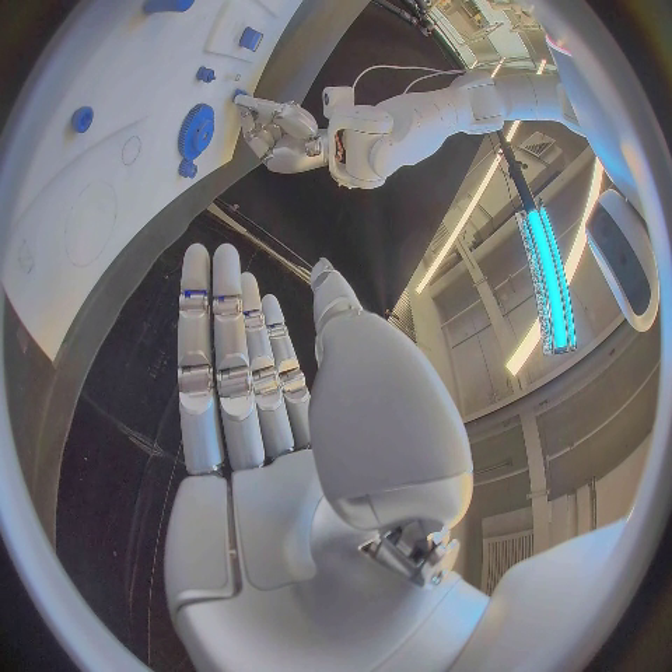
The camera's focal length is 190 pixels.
| the spot at 303,256 compared to the spot at 310,367, nearer | The spot at 310,367 |
| the spot at 422,247 to the spot at 447,290 dist | 1.88m |
| the spot at 227,223 depth estimate | 0.82m |
| the spot at 447,290 distance from lens | 2.66m |
| the spot at 461,349 camera range | 2.21m |
| camera depth of the spot at 422,247 | 1.23m |
| the spot at 461,349–the spot at 303,256 distance | 2.31m |
| the spot at 377,255 distance to camera | 1.21m |
